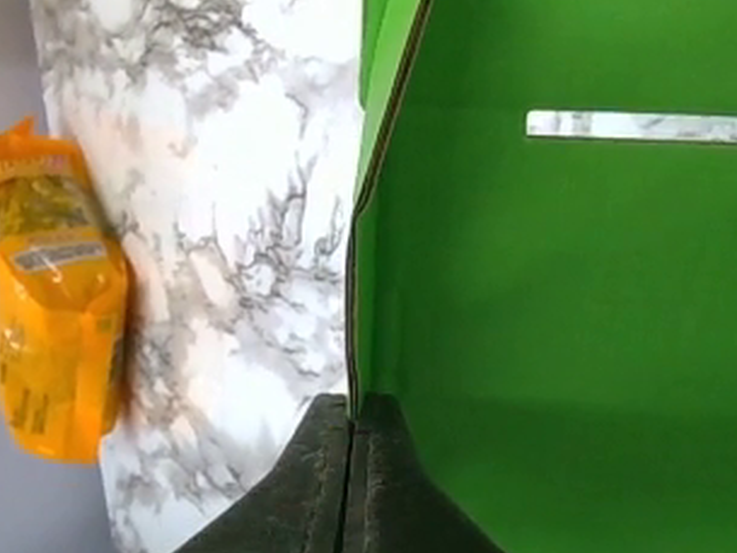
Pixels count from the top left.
Of pixel (x=68, y=496) and pixel (x=228, y=375), the lower depth value goes to pixel (x=228, y=375).
From the lens, pixel (x=252, y=30) is about 359 mm away.
Of pixel (x=27, y=187) and pixel (x=482, y=54), the camera is farther from pixel (x=27, y=187).
The camera sees pixel (x=639, y=184) at a depth of 142 mm.
The real-world distance between pixel (x=252, y=30) and pixel (x=482, y=54) is approximately 240 mm.
